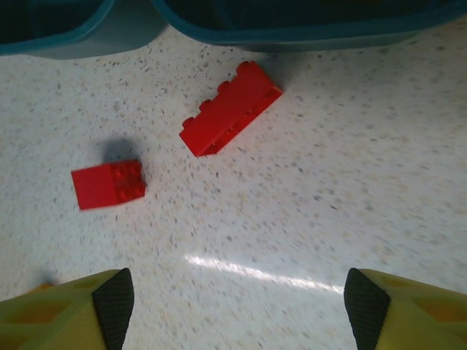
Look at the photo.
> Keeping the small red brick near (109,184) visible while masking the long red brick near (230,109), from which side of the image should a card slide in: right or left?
right
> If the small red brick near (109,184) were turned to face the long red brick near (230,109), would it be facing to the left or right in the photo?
right
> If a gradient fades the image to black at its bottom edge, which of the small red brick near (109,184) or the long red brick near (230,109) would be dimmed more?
the small red brick
